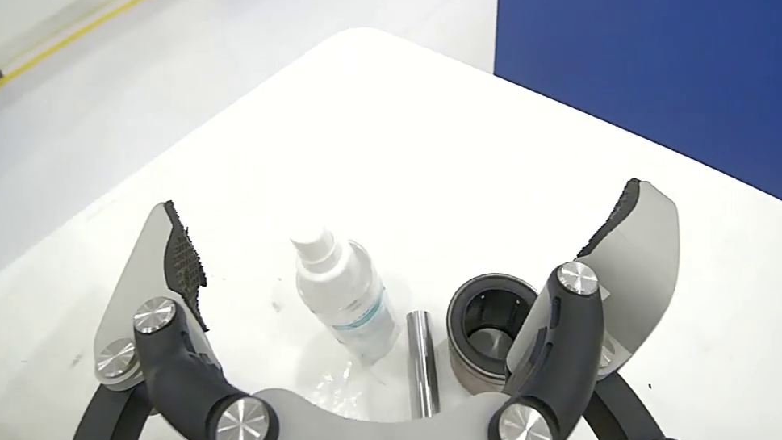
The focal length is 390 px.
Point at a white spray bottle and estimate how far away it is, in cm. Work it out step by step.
Pixel: (344, 287)
Edge pixels: (311, 311), (378, 276)
Size in the image = sqrt((378 - 311)**2 + (311 - 276)**2) = 76 px
Physical size ~ 3.7 cm
Depth = focal length * physical size / size in the image = 390 * 3.7 / 76 = 19.0 cm
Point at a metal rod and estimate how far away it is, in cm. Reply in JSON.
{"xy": [423, 366], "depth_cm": 24.7}
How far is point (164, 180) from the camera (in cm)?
41.2
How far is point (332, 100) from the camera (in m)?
0.443
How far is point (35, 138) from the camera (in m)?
1.636
